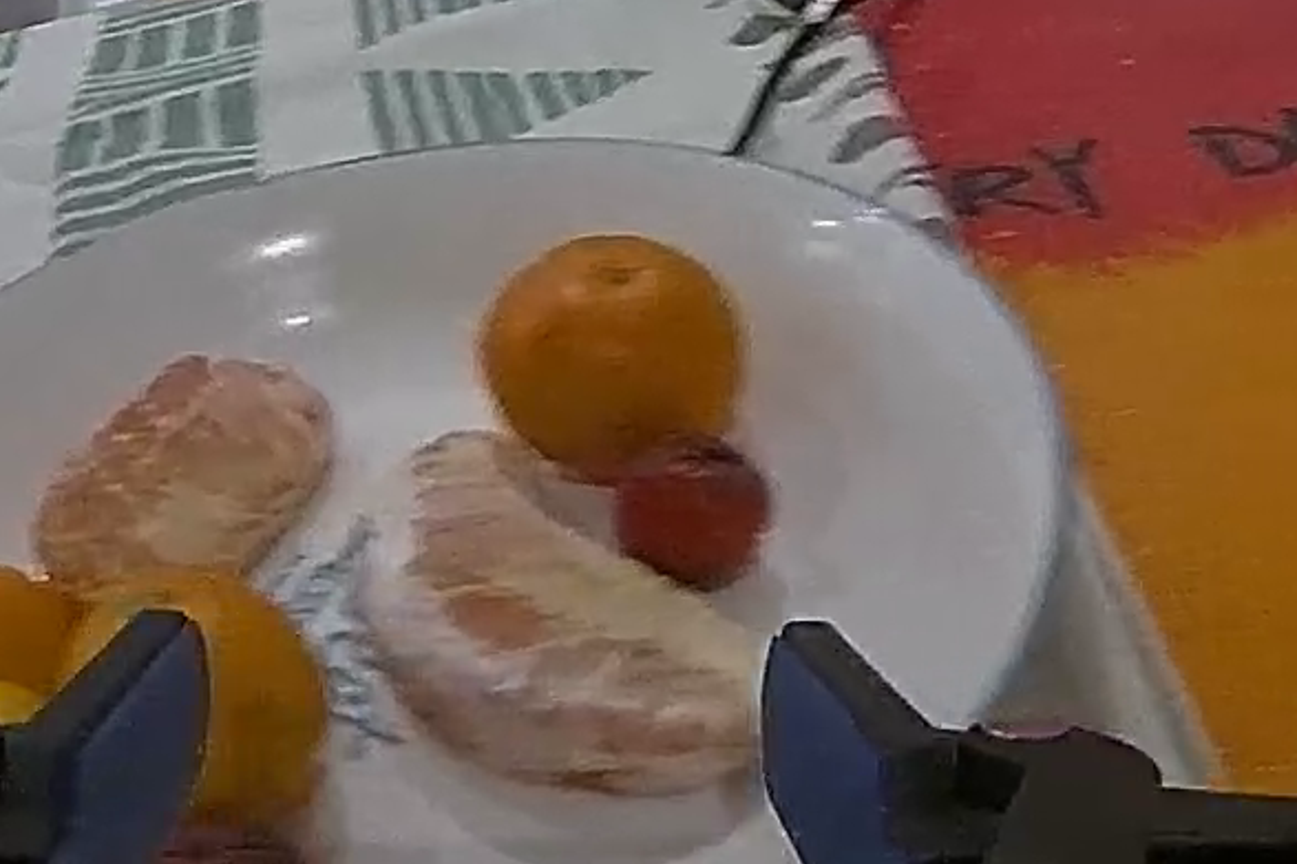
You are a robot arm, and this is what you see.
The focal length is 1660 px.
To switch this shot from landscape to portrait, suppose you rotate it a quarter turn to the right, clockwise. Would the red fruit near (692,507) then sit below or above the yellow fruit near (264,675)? Below
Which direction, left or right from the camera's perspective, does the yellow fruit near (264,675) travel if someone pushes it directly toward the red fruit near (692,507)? Right
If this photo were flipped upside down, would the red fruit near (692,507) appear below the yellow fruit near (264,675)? Yes
